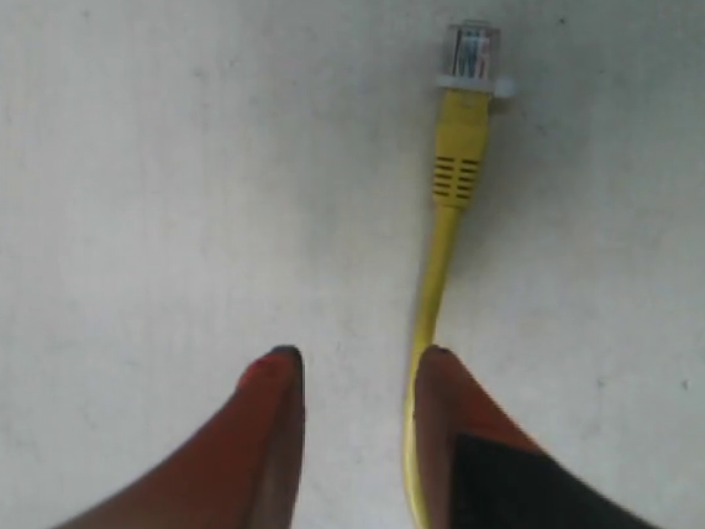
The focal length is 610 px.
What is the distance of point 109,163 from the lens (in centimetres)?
16.0

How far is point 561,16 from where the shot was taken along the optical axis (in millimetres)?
137

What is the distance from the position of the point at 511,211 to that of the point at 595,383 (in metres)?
0.045

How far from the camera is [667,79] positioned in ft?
0.442

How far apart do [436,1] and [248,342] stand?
0.317ft

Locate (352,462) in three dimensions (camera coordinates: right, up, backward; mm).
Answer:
(0, -51, -160)

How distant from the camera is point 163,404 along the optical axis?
0.547ft

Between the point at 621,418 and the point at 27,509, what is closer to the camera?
the point at 621,418

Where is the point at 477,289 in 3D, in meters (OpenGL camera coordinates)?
(0.030, -0.006, -0.148)

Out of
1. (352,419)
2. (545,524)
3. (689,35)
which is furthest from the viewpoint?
(352,419)

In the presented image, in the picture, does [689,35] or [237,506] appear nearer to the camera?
[237,506]

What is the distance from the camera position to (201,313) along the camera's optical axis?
6.35 inches

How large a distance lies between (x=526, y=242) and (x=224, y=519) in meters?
0.102

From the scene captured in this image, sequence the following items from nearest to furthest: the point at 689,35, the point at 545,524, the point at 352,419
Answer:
1. the point at 545,524
2. the point at 689,35
3. the point at 352,419

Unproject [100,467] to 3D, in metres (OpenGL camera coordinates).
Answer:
(-0.069, -0.055, -0.172)

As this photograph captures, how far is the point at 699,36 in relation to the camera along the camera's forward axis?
132 millimetres

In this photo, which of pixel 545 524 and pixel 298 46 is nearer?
pixel 545 524

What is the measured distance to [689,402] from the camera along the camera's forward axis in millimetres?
144

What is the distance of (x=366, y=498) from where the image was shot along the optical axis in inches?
6.32

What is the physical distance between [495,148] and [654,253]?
43 mm

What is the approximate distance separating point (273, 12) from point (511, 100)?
0.203 feet

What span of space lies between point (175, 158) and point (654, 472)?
0.140m

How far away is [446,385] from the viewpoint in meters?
0.100
